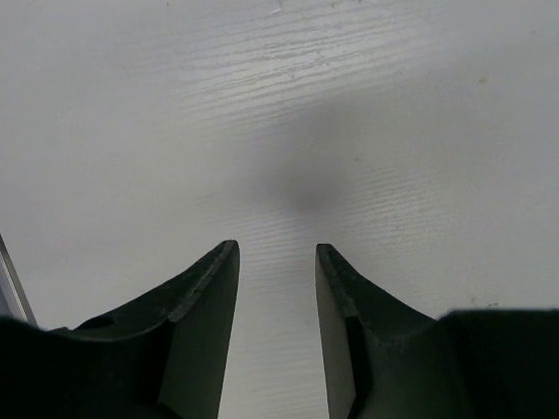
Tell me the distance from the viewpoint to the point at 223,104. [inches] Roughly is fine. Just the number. 8
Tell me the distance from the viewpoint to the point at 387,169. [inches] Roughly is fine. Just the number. 8
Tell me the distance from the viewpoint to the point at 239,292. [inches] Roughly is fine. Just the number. 10
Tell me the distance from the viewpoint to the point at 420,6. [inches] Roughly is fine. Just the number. 7
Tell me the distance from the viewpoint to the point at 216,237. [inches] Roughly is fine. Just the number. 9
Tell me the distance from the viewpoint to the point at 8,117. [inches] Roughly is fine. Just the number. 9
